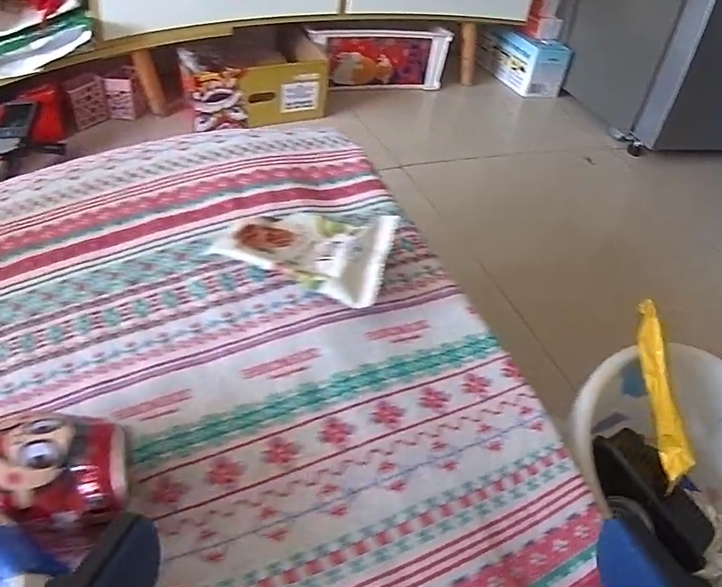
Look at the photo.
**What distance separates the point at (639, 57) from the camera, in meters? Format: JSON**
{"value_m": 1.098}

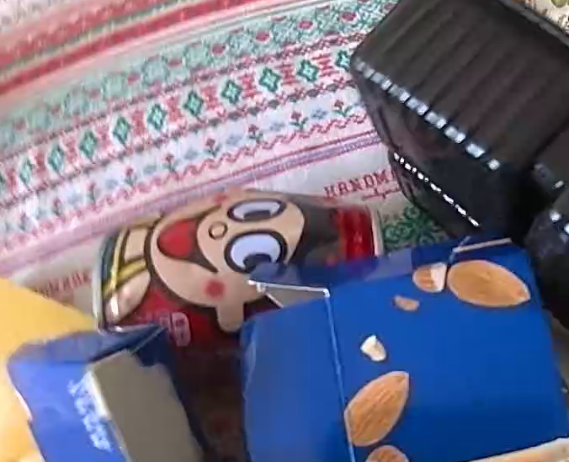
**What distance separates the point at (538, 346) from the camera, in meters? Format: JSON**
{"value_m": 0.097}

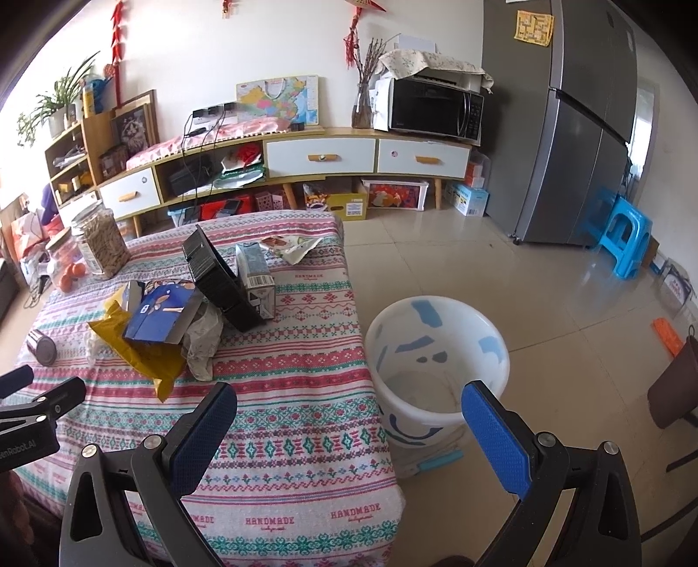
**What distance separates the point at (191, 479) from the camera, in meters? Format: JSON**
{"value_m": 0.061}

